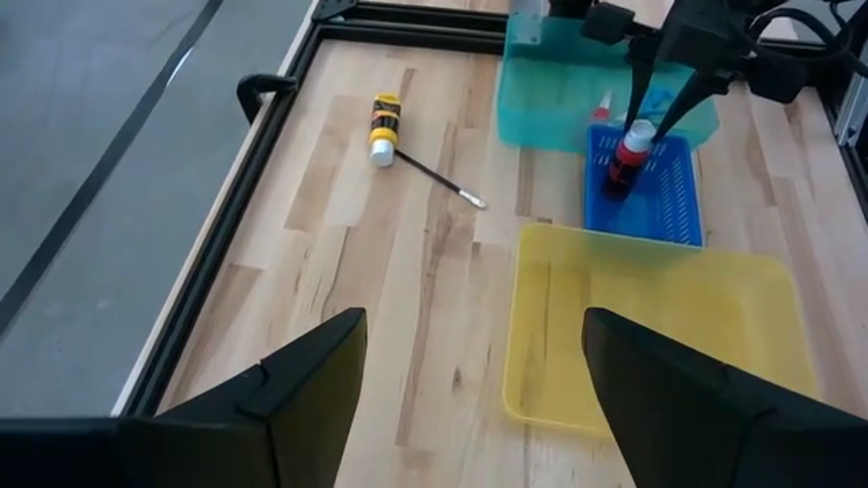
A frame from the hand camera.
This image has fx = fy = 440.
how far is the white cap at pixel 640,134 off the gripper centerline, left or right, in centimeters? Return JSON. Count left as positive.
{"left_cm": -19}
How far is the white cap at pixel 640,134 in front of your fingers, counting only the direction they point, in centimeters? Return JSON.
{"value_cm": 36}
